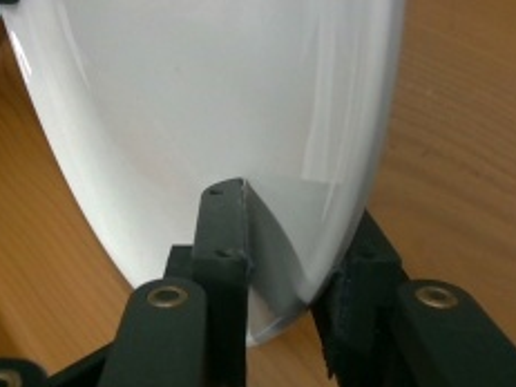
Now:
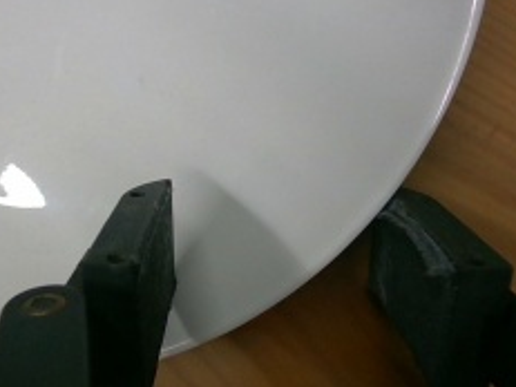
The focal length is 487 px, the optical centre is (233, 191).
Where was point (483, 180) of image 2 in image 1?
out of view
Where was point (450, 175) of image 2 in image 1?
[495, 217]
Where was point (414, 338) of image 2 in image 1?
on the gripper
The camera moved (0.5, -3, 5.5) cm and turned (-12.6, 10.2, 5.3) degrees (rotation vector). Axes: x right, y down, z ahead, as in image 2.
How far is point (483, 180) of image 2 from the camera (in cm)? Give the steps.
In image 1: out of view, so can't triangulate
Depth ~ 10.8 cm
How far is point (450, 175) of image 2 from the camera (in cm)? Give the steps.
In image 1: (495, 217)
Lens distortion: small
Without the rotation = (495, 217) rotated by (12.6, -10.2, -5.3) degrees = (392, 92)
Disparity in y = 92 - 175 = -83 px
Pixels from centre = 92 - 191 = -99 px
Depth = (focal length * move down - pixels from centre * move ahead) / disparity = (487 * (-3) - (-99) * 5.5) / (-83) = (-1461 - (-544.5)) / (-83) = -916.5 / (-83) = 11.0 cm
